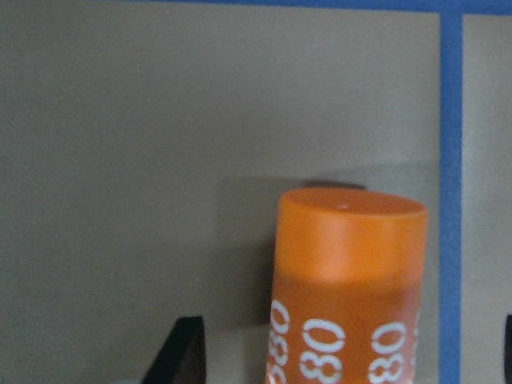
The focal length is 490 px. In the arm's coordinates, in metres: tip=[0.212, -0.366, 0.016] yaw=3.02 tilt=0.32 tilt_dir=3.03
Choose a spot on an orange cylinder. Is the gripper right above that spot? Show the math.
Orange cylinder: pixel (350, 273)
Going straight down, the gripper lands at: (357, 323)
Gap right in the image ≈ -0.010 m
Gap up in the image ≈ 0.024 m
Image right, in the arm's axes = (cos(yaw), sin(yaw)) = (cos(3.02), sin(3.02)) = (-0.993, 0.121)
Image up, in the arm's axes = (-sin(yaw), cos(yaw)) = (-0.121, -0.993)
Move = gap right × image right + gap up × image up = -0.010 × (-0.993, 0.121) + 0.024 × (-0.121, -0.993) = (0.007, -0.025) m
Goal = tip + move = (0.212, -0.366) + (0.007, -0.025) = (0.219, -0.391) m
Distance to move = √(0.007² + (-0.025)²) = 0.026 m
Lined up (within 0.02 m)? 0.026 ≥ 0.02, so no
